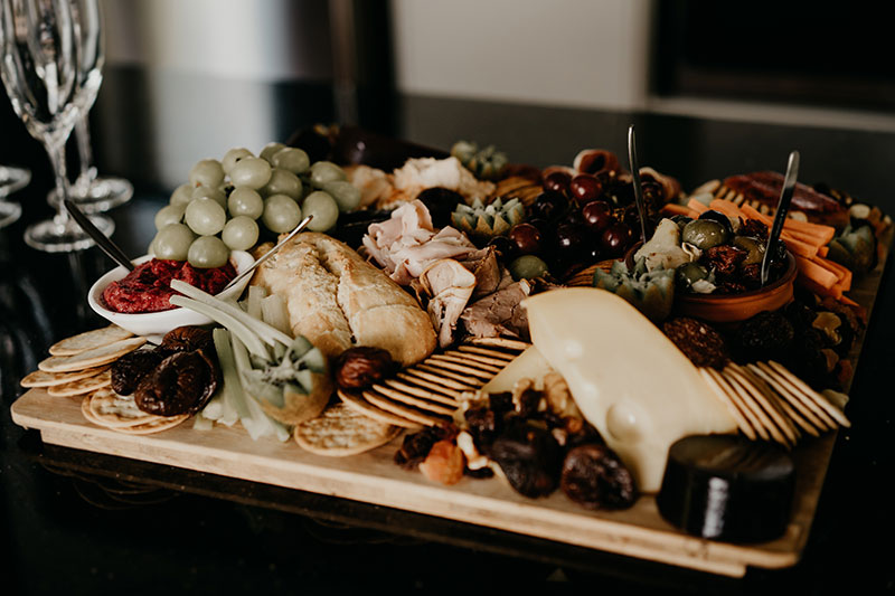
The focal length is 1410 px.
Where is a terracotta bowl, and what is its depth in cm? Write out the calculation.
Position in the image: (738, 301)
Opposite edges: (677, 313), (792, 285)
Apparent size = √((792 − 677)² + (313 − 285)²) = 118 px
True size ≈ 7.4 cm
Depth = focal length × true size / apparent size = 1410 × 7.4 / 118 = 88.4 cm
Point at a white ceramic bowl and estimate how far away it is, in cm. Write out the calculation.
Position in the image: (161, 318)
Opposite edges: (99, 313), (246, 284)
Apparent size = √((246 − 99)² + (313 − 284)²) = 150 px
True size ≈ 10.0 cm
Depth = focal length × true size / apparent size = 1410 × 10.0 / 150 = 94.0 cm
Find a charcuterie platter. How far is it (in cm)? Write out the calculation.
Position in the image: (489, 344)
Opposite edges: (59, 344), (851, 365)
Apparent size = √((851 − 59)² + (365 − 344)²) = 792 px
True size ≈ 48.9 cm
Depth = focal length × true size / apparent size = 1410 × 48.9 / 792 = 87.1 cm
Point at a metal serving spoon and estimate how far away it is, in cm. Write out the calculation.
Position in the image: (780, 213)
Opposite edges: (762, 285), (797, 151)
Apparent size = √((797 − 762)² + (285 − 151)²) = 138 px
True size ≈ 8.5 cm
Depth = focal length × true size / apparent size = 1410 × 8.5 / 138 = 86.8 cm
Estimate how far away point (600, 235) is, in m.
1.009
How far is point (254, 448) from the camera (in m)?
0.834
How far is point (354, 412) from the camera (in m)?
0.859
